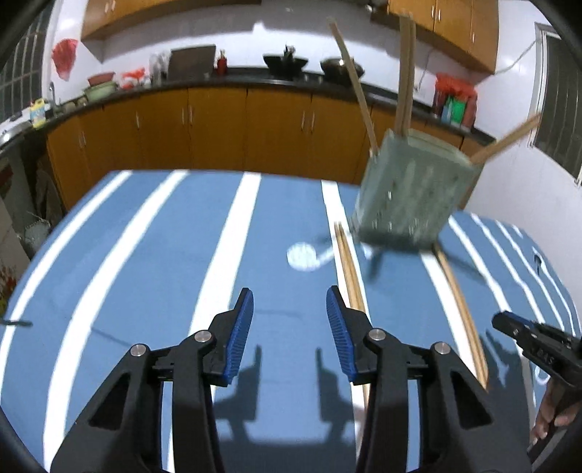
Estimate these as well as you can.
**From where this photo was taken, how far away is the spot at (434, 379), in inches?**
2.1 inches

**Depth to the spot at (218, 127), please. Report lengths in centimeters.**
123.1 centimeters

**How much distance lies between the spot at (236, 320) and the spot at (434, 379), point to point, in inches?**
3.2 inches

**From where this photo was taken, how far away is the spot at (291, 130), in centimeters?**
126.4 centimeters

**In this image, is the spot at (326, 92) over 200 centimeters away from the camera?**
No

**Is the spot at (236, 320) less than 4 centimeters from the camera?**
No

